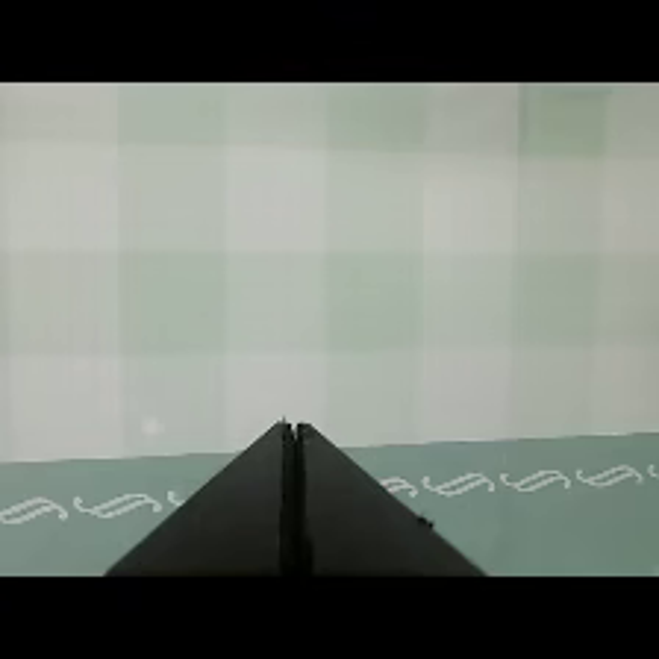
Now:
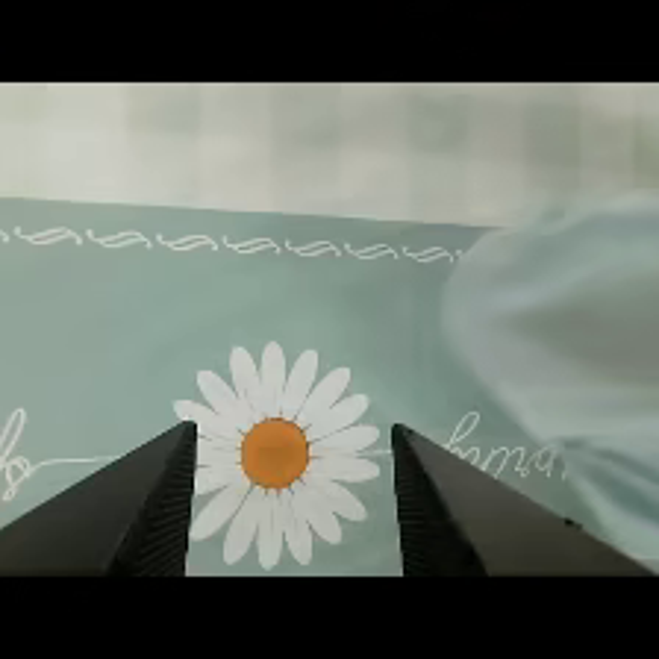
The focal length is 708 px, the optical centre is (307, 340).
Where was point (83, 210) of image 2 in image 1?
[71, 470]
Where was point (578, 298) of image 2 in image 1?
out of view
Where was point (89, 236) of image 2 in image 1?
[81, 504]
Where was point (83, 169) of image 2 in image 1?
[69, 414]
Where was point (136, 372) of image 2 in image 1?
out of view
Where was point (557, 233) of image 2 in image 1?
out of view
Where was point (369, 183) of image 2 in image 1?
[458, 394]
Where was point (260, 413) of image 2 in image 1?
out of view
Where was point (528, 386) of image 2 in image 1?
out of view
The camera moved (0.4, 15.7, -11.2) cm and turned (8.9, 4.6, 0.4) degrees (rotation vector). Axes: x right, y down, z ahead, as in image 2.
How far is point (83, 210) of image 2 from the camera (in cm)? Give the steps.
Match in image 1: (71, 470)
Lens distortion: small
Corrected for the turn = (71, 470) rotated by (-8.9, -4.6, -0.4) degrees = (-5, 596)
Parallax in y = 596 − 210 = 386 px
Pixels from centre = 596 − 340 = 256 px
Depth = (focal length × move down − pixels from centre × move ahead) ÷ parallax = (708 × 15.7 − 256 × (-11.2)) ÷ 386 = (11115.6 − (-2867.2)) ÷ 386 = 13982.8 ÷ 386 = 36.2 cm
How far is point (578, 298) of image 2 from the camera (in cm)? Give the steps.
Match in image 1: out of view, so can't triangulate
Depth by eye ≈ 43.5 cm
